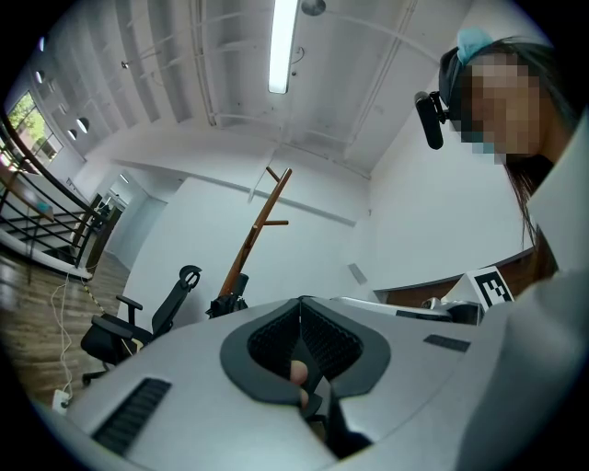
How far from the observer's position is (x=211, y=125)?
1.781 metres

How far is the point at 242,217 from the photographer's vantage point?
1.315m

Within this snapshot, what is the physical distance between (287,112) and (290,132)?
285 mm

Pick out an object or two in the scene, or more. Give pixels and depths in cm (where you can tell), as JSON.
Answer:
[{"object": "rack", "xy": [262, 216], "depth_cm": 46.8}, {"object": "umbrella", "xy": [229, 299]}]

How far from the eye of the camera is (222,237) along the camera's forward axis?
47.65 inches

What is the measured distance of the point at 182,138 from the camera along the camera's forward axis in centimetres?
166.7

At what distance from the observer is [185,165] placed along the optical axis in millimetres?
1451

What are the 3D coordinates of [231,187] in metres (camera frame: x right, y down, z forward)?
(-0.722, -0.523, 1.438)

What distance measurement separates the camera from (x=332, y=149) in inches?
70.97

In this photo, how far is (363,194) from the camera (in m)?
1.606

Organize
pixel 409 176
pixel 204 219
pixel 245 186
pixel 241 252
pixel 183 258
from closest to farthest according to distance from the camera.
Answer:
pixel 241 252
pixel 409 176
pixel 183 258
pixel 204 219
pixel 245 186

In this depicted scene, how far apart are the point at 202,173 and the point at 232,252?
1094mm

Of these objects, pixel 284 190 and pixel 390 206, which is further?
pixel 284 190

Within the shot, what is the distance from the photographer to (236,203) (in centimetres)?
136.5

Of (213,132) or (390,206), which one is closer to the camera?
(390,206)

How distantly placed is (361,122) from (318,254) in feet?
5.058

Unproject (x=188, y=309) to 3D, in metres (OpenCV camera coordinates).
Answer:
(-0.920, 0.654, 0.924)

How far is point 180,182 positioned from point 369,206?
9.322 ft
